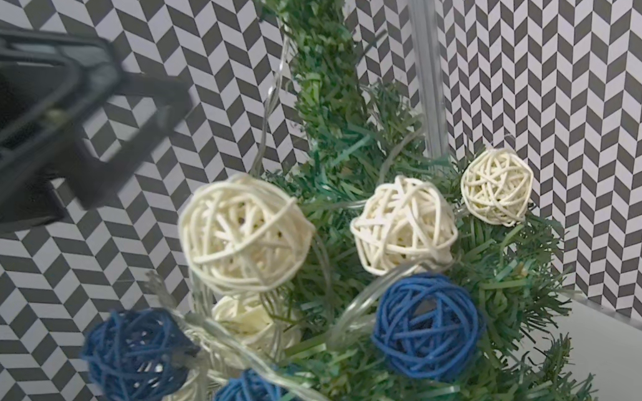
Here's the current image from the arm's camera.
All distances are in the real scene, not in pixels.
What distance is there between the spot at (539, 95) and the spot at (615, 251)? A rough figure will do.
Approximately 24 centimetres
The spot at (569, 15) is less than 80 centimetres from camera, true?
Yes
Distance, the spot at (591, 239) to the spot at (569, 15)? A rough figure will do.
Approximately 28 centimetres
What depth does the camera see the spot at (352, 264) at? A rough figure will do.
Approximately 15 centimetres
